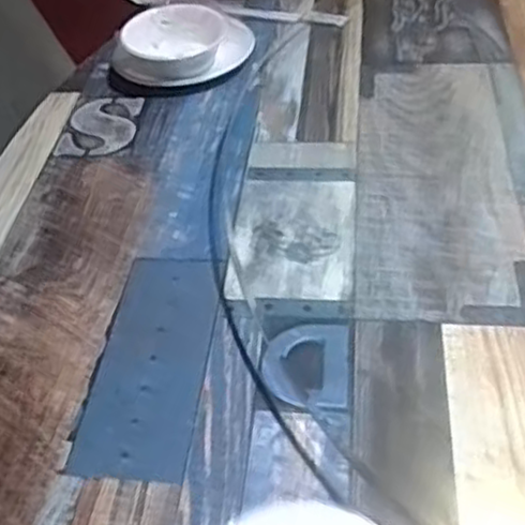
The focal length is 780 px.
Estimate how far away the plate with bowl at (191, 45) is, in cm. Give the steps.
Opposite edges: (115, 45), (255, 45)
True size ≈ 15.6 cm
Size in pixels = 255 - 115 = 140 px
Distance = focal length * true size / size in pixels = 780 * 15.6 / 140 = 86.9 cm
